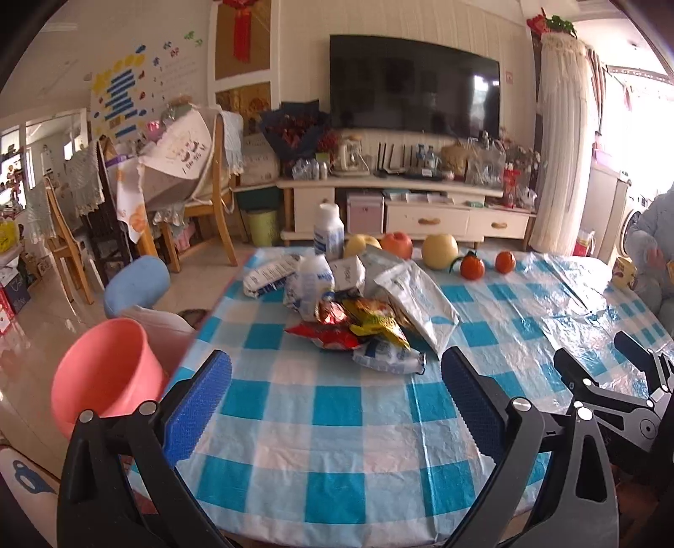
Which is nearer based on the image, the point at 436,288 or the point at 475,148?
the point at 436,288

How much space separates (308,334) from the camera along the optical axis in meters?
0.34

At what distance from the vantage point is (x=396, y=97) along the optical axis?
1363 millimetres

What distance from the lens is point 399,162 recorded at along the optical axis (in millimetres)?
1659

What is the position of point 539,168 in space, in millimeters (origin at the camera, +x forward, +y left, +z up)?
(1375, -1502, 829)

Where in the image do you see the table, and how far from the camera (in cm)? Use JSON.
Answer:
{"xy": [337, 422], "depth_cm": 25.8}

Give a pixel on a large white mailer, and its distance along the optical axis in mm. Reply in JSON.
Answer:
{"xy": [419, 302], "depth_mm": 368}

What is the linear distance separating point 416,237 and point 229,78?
1.72m

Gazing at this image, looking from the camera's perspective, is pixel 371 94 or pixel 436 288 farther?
pixel 371 94

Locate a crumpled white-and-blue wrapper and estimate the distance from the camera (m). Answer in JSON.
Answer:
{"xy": [390, 358], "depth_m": 0.307}

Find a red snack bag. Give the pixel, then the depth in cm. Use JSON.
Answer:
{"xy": [327, 335], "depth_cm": 33.8}

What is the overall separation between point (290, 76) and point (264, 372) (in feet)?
5.88

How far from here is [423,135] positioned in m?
1.53

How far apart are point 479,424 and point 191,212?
61.68 inches

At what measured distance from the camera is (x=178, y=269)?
1449mm

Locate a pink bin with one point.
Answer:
(105, 371)

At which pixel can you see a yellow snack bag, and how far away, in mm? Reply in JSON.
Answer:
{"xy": [377, 323], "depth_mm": 311}

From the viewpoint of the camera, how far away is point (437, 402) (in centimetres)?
27.3

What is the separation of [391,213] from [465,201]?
1.743ft

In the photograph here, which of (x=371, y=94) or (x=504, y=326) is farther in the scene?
(x=371, y=94)

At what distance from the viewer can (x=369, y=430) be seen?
248 mm

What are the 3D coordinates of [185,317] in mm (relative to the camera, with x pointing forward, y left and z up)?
(691, 469, -118)

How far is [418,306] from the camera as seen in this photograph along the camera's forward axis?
363 millimetres
